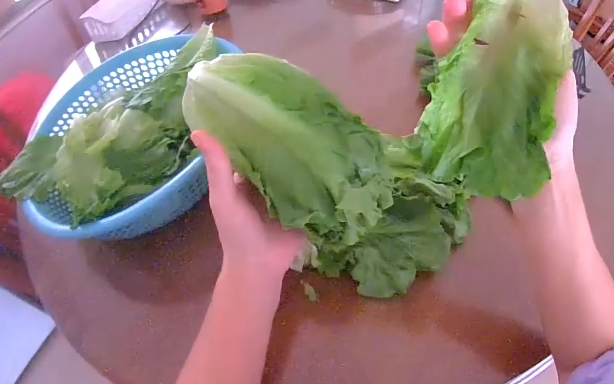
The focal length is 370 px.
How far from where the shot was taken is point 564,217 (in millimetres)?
223

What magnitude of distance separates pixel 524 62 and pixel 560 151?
0.068m

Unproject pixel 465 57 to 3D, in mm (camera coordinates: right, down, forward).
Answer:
(102, -96, 225)

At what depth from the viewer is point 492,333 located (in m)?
0.336

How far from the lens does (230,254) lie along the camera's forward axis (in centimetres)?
28.8

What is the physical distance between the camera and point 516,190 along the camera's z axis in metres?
0.218

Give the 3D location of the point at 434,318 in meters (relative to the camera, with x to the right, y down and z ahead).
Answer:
(0.131, 0.130, 0.352)

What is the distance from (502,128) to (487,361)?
0.257 meters

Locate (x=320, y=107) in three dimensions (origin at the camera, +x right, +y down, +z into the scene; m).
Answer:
(0.008, -0.064, 0.274)

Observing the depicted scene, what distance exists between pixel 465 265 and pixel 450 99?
20.4 centimetres

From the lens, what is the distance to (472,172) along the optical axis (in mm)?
234

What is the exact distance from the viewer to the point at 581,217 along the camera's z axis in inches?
8.95

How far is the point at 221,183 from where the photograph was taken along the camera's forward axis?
0.278 metres

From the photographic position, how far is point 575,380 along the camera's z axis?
230mm

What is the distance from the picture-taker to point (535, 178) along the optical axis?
0.211m

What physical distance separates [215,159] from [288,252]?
0.099 metres
